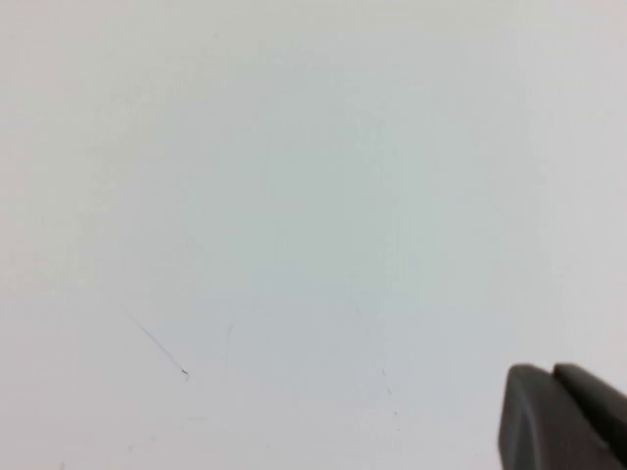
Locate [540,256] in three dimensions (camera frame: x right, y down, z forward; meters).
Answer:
(0.151, 0.009, 0.384)

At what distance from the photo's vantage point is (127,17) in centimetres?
38.9

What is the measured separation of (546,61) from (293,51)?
6.45 inches

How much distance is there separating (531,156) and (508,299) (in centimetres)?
9.4

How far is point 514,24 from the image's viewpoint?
38.8 cm

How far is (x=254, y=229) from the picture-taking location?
38.4cm

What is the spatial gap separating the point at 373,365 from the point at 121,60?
0.256 meters

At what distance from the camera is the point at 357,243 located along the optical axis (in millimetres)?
384

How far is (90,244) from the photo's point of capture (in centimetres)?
38.4

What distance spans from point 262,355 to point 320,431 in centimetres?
6.0

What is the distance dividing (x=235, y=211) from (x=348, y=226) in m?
0.074

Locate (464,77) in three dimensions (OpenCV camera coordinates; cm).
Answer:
(10.3, -10.7, 38.7)

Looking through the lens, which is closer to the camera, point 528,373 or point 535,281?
point 528,373

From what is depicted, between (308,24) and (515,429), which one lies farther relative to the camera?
(308,24)

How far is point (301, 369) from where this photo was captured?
1.246 feet

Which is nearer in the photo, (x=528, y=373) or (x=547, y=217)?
(x=528, y=373)

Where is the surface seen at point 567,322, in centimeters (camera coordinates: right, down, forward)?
(16.8, 5.2, 38.3)

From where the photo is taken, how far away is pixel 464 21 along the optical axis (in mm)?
389

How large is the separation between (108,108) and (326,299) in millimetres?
188

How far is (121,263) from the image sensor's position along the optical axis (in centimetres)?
38.4

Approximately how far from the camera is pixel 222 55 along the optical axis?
1.268 ft
